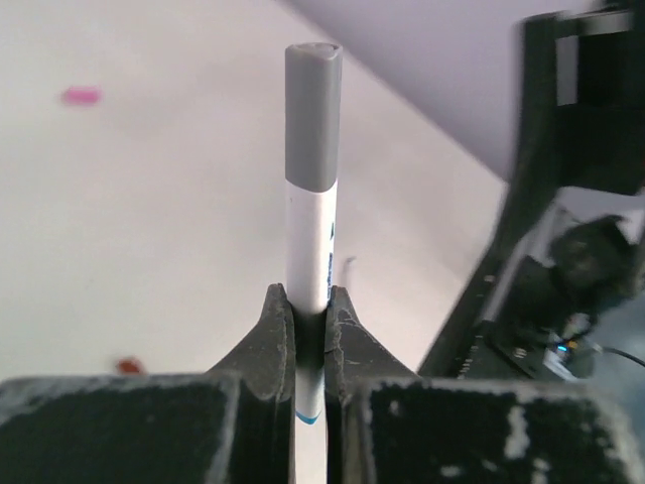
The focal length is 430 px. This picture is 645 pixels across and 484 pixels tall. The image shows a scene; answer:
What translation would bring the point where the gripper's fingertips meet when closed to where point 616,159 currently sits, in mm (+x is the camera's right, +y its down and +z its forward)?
(160, -62, 82)

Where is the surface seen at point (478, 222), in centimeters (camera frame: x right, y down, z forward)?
(22.7, -2.9, 63.4)

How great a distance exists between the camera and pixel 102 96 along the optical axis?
1.524ft

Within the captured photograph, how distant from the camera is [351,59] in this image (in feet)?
2.519

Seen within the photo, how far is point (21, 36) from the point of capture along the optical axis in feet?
1.530

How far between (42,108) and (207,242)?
0.213 metres

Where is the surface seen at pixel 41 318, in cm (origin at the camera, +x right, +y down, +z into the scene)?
(-20.5, 5.5, 31.1)

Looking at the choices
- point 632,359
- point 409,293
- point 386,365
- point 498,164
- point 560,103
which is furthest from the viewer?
point 498,164

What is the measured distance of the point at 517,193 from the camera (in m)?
0.222

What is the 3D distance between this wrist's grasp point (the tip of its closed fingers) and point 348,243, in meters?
0.343

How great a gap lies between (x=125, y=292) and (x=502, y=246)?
285 mm

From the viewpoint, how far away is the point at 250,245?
1.414ft

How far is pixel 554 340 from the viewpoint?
522 millimetres

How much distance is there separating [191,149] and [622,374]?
60.4 centimetres

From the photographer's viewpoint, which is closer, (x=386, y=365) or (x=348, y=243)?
(x=386, y=365)

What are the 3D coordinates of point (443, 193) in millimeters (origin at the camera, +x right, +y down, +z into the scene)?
(178, -72, 638)

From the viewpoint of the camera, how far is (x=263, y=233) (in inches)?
17.58

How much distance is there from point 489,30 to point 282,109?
36.4 centimetres

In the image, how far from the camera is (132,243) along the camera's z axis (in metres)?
0.377

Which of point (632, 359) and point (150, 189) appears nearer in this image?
point (150, 189)

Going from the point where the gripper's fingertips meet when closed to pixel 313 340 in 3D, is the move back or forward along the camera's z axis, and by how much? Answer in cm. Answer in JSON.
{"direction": "back", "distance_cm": 5.5}

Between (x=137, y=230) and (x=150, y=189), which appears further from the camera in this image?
(x=150, y=189)

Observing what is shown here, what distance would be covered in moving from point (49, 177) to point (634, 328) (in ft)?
2.530

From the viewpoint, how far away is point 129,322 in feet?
1.104

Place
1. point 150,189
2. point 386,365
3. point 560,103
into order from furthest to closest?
point 150,189 > point 560,103 > point 386,365

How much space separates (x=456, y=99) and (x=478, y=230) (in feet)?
0.883

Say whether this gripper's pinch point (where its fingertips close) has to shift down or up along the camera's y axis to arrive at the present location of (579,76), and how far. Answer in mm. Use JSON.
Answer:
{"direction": "up", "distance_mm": 105}
